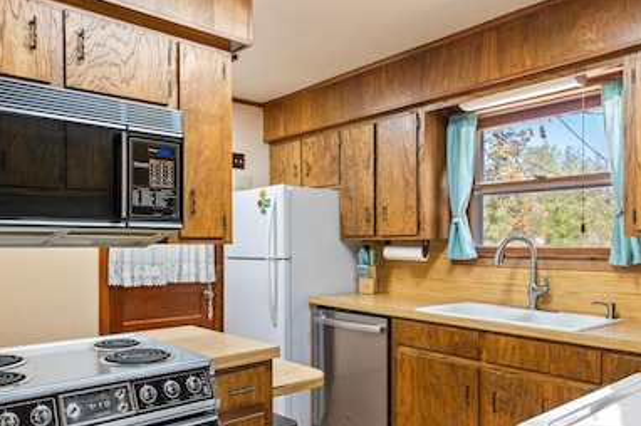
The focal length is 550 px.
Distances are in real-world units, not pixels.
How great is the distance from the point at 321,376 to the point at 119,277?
5.41ft

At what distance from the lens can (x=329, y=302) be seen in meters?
3.59

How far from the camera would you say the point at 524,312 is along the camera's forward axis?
3.17 meters

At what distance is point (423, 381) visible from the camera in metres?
3.04

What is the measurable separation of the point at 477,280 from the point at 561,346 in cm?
103

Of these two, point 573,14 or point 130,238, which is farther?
point 573,14

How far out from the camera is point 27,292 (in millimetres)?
2411

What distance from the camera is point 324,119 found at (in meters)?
4.18

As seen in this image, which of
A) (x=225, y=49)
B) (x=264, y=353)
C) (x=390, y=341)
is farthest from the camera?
(x=390, y=341)

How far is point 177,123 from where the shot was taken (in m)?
2.16

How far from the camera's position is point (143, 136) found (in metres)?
2.04

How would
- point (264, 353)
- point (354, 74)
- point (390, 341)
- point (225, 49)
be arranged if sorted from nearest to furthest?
point (264, 353)
point (225, 49)
point (390, 341)
point (354, 74)

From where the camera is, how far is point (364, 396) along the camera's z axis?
335cm

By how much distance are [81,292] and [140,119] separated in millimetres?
1045

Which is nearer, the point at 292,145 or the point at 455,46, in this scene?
the point at 455,46

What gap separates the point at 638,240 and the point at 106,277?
2.90 m

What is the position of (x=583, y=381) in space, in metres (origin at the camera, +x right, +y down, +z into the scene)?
(1.14, 0.74, 2.43)

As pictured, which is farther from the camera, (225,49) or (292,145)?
(292,145)

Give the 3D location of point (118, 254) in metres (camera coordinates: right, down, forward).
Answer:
(-1.25, 0.26, 3.30)

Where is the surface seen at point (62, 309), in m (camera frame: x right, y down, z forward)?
(-1.23, 0.46, 2.52)

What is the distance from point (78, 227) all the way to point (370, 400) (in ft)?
7.01

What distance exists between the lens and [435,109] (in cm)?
350

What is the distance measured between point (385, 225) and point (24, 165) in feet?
7.99
